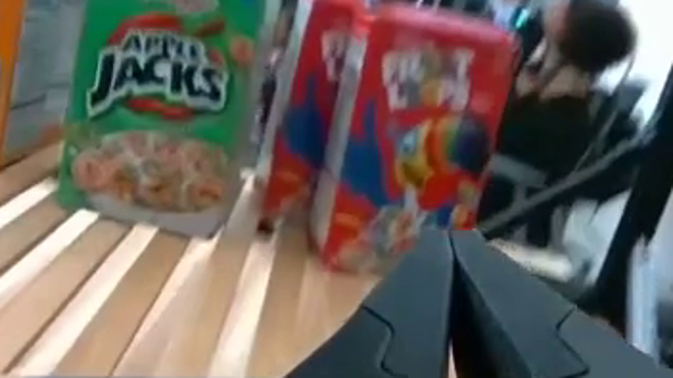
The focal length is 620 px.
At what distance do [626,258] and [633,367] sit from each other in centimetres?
75.9

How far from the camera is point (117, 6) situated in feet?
0.884

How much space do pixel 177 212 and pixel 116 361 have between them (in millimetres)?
99

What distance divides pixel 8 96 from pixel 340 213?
6.40 inches

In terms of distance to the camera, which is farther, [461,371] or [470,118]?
[470,118]

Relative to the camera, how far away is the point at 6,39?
290 millimetres

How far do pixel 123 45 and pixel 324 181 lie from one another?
0.112 meters

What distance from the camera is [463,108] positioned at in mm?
288

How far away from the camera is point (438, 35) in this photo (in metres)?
0.279

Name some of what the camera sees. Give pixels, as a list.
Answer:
- person [576, 31]

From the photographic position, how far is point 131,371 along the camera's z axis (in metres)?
0.201

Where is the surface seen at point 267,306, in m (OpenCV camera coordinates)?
(-0.027, 0.046, 0.256)

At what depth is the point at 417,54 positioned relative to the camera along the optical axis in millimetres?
281

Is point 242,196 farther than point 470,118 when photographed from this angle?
Yes

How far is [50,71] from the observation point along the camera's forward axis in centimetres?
33.0

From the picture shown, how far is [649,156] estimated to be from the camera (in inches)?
28.13

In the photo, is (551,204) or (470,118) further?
(551,204)

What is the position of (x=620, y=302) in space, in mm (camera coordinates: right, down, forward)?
(347, 139, 735)
